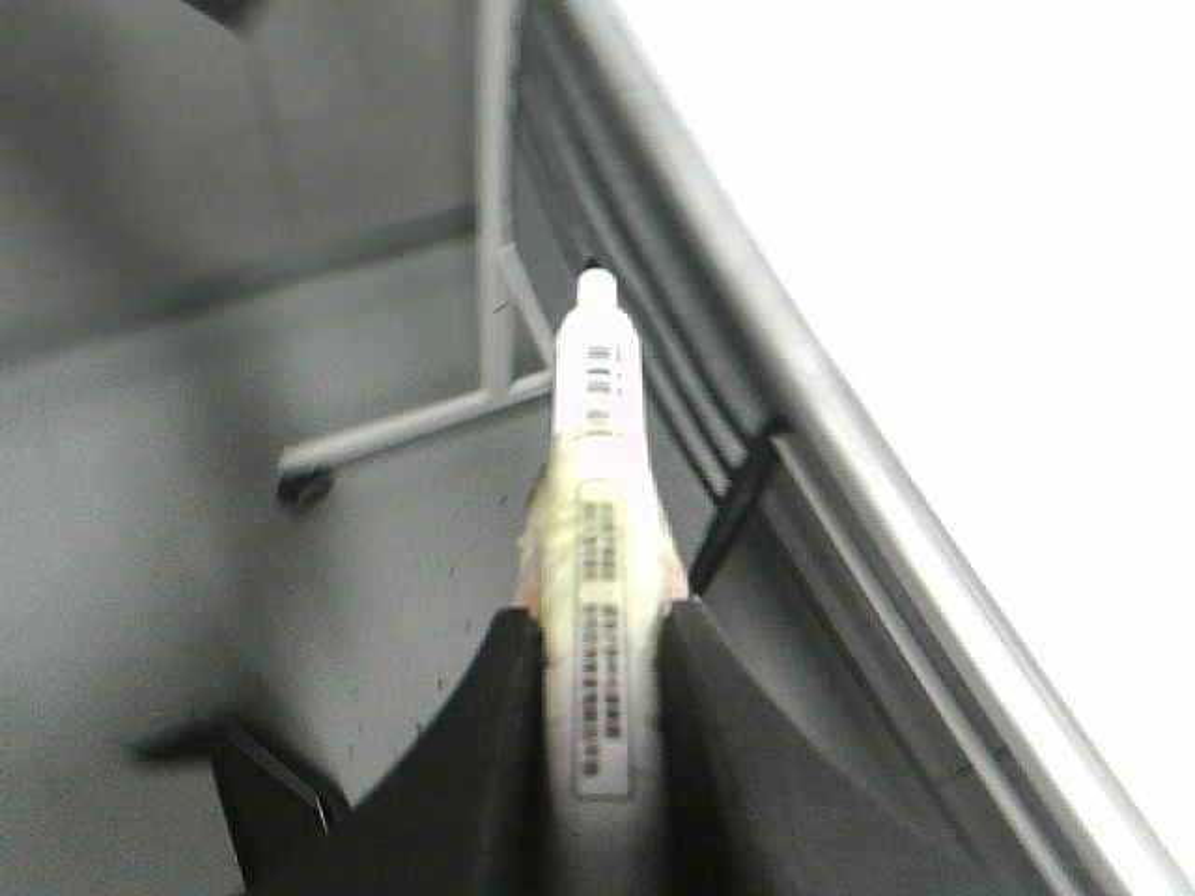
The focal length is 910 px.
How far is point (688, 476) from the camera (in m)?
0.604
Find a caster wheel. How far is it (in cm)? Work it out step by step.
Position in the image: (301, 490)
Opposite edges: (276, 497), (331, 486)
Size in the image = √((331 − 276)² + (497 − 486)²) = 56 px
Actual size ≈ 7.0 cm
Distance from the camera = focal length × actual size ÷ size in the image = 910 × 7.0 ÷ 56 = 113.8 cm
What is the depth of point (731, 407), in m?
0.514
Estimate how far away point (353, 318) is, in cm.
131.4
